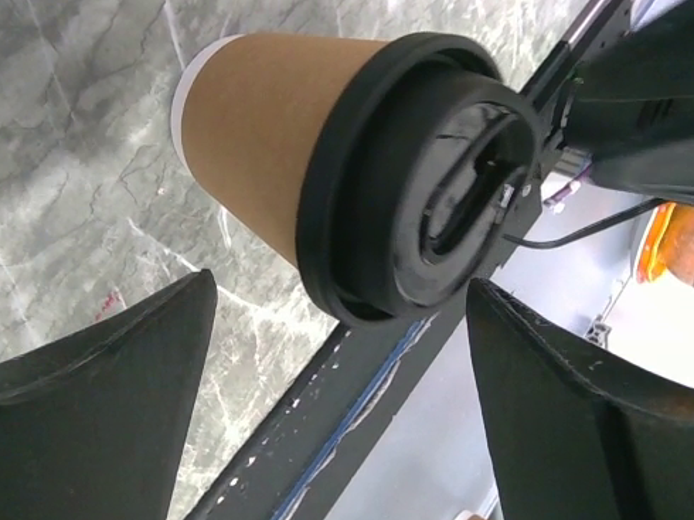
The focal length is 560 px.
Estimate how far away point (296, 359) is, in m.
0.304
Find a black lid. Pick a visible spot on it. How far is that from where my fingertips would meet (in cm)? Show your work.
Where the fingertips would meet: at (338, 287), depth ≈ 14.9 cm
Black lid: at (427, 150), depth ≈ 13.0 cm
Forward = object depth − fingertip depth = 13.0 − 14.9 = -1.9 cm
Right of the fingertips ≈ 2.1 cm
Down from the fingertips ≈ -3.4 cm
Distance = √(forward² + right² + down²) = √((-1.9)² + 2.1² + (-3.4)²) = 4.4 cm
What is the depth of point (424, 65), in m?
0.144
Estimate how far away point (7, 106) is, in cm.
15.8
